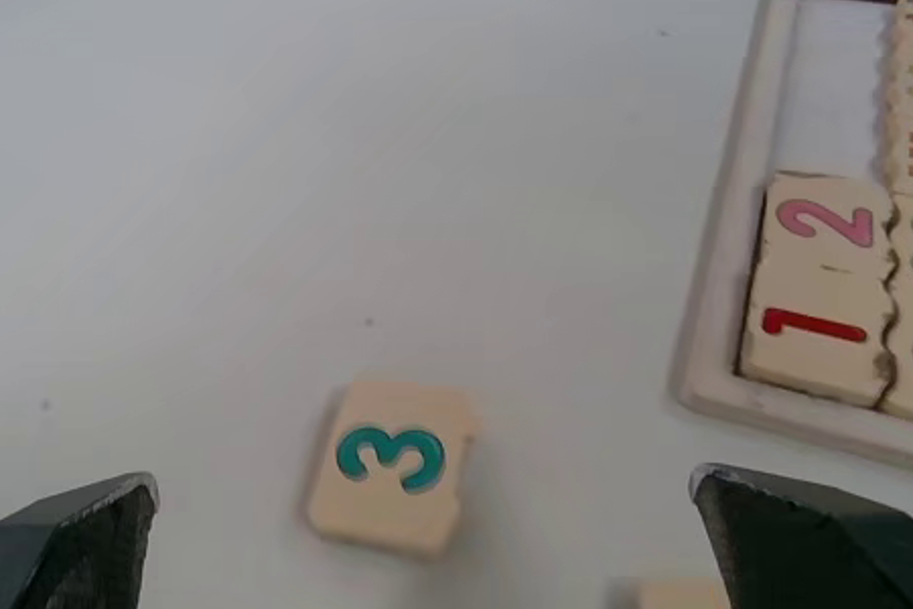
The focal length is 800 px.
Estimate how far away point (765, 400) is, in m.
0.159
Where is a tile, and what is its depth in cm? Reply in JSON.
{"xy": [390, 463], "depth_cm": 15.5}
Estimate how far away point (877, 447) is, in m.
0.151
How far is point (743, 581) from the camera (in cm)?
9.1
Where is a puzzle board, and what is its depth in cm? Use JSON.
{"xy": [847, 311], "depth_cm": 16.6}
